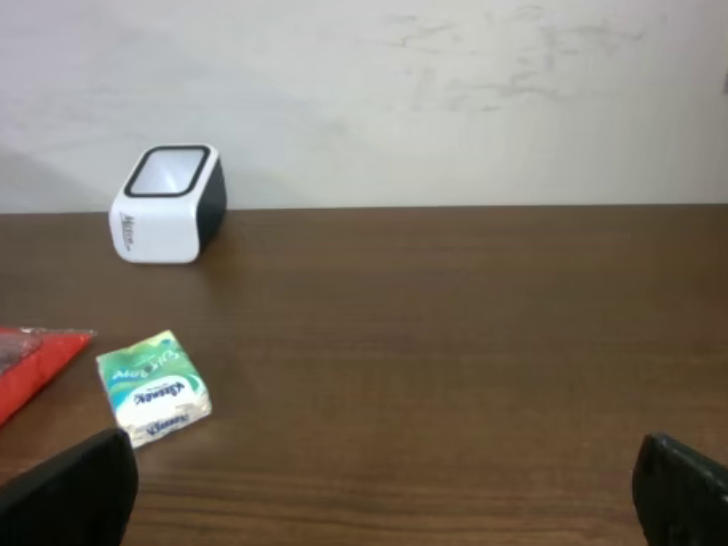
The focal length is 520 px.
Pixel column 74, row 59 sits 57.7 cm from the camera.
Pixel column 630, row 513 lies at roughly 26.1 cm from the camera.
In camera coordinates, pixel column 219, row 88 has a depth of 58.1 cm.
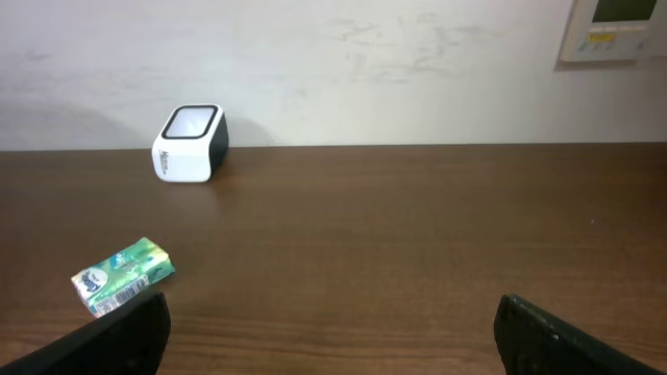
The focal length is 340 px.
Pixel column 610, row 202 sits 43.6 cm from the camera.
Pixel column 191, row 91 lies at roughly 59.9 cm from the camera.
In camera coordinates, pixel column 105, row 163 has a depth of 60.5 cm.
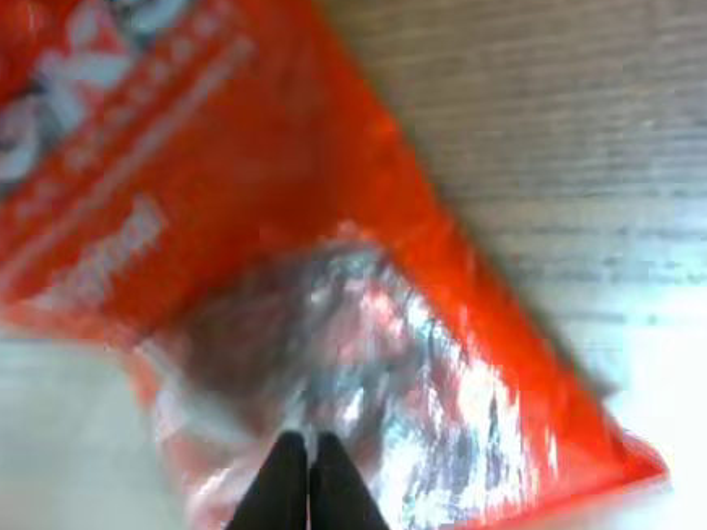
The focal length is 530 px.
Pixel column 122, row 410 sits 14.9 cm from the camera.
Pixel column 654, row 55 lies at roughly 9.3 cm from the camera.
In camera coordinates, pixel column 300, row 88 has a depth of 10.1 cm.
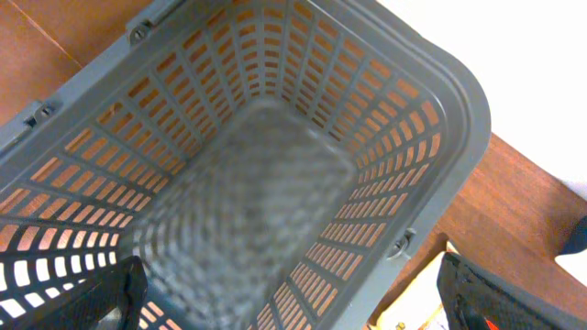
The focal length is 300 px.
Pixel column 71, row 89 sits 23.7 cm from the camera.
Pixel column 504, row 163 lies at roughly 55.7 cm from the camera.
In camera coordinates, pixel column 558, row 86 has a depth of 43.0 cm.
